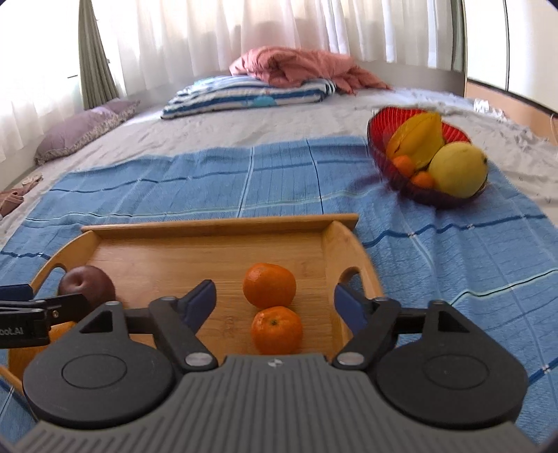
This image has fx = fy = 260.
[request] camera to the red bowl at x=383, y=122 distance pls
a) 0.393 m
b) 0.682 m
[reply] a) 0.393 m
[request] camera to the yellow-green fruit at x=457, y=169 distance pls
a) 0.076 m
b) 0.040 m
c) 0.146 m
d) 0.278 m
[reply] d) 0.278 m
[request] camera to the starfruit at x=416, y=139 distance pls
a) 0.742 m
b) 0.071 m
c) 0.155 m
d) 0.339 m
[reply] d) 0.339 m
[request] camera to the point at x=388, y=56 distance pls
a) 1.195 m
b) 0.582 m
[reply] a) 1.195 m
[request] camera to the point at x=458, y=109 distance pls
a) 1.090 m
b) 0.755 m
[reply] b) 0.755 m
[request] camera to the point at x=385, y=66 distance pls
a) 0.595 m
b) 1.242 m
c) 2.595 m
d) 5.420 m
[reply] b) 1.242 m
